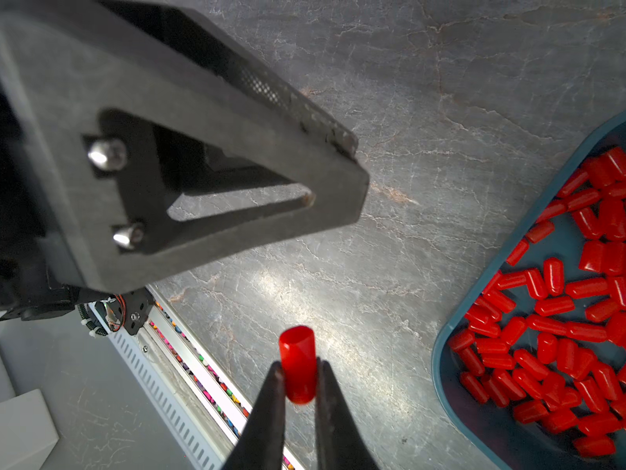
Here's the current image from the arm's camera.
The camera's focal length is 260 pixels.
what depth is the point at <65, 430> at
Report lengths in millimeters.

469

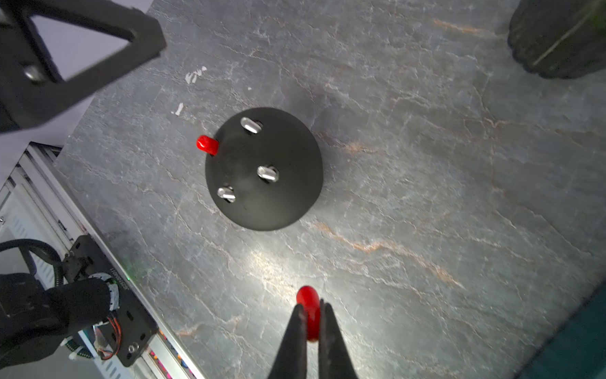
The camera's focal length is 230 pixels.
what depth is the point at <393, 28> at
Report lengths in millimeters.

277

